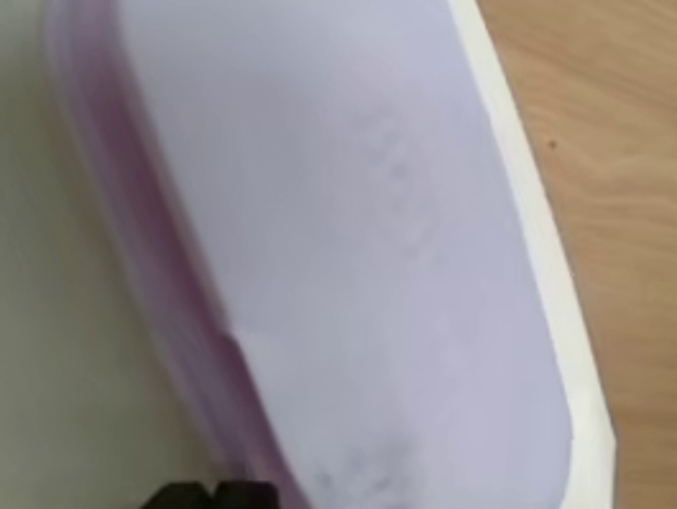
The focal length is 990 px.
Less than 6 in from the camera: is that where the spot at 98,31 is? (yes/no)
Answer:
yes
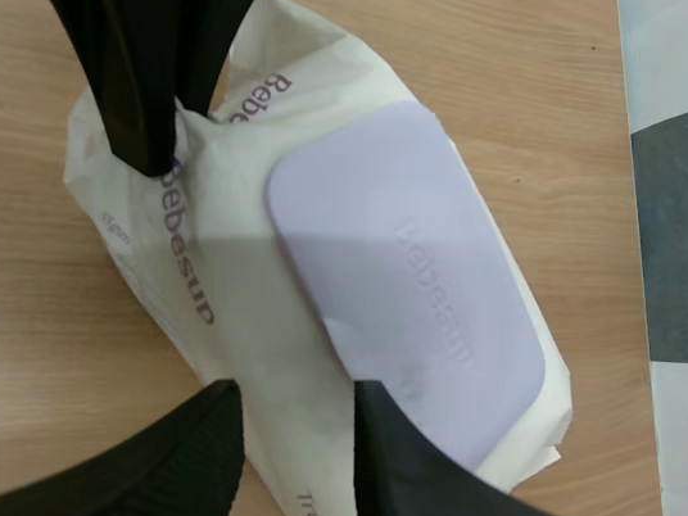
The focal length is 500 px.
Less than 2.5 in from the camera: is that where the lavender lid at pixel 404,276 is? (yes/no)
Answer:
no
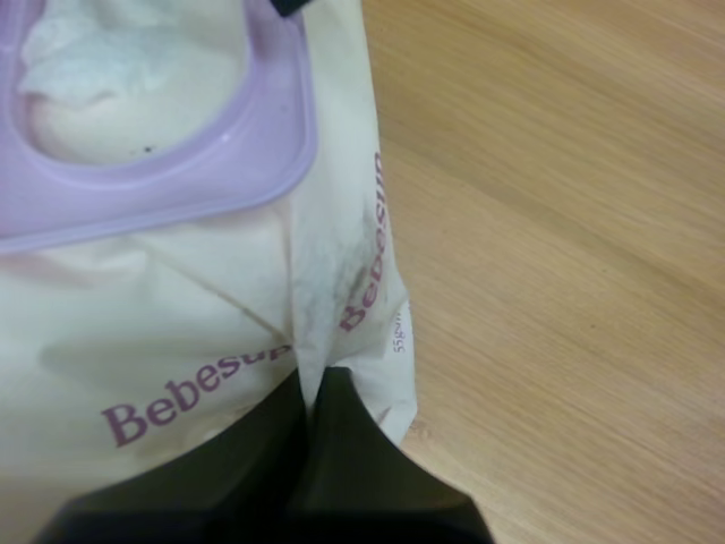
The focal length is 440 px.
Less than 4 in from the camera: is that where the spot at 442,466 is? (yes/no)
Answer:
no
